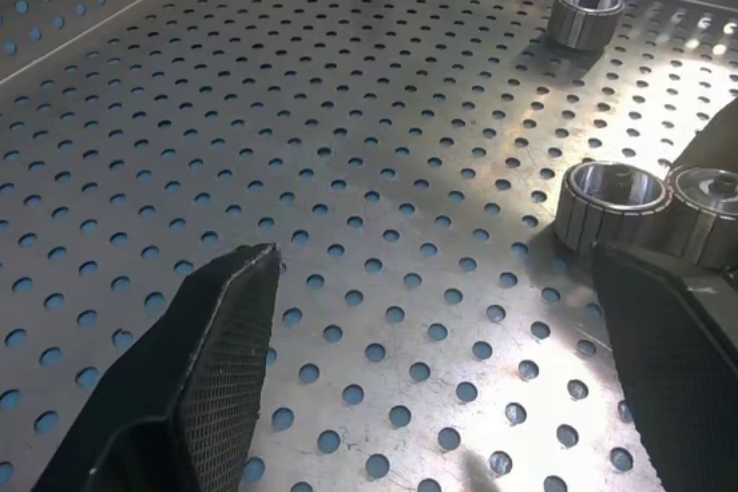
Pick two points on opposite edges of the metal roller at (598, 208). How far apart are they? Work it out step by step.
True size ≈ 3.3 cm
Endpoints: (559, 200), (661, 221)
Apparent size = √((661 - 559)² + (221 - 200)²) = 104 px
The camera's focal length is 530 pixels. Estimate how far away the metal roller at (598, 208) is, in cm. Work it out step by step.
Depth = focal length · true size / apparent size = 530 · 3.3 / 104 = 16.8 cm
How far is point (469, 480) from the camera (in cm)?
13.6
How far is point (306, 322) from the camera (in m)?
0.168
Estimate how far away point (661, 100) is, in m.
0.256
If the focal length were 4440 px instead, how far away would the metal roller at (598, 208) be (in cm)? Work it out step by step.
Depth = focal length · true size / apparent size = 4440 · 3.3 / 104 = 140.9 cm
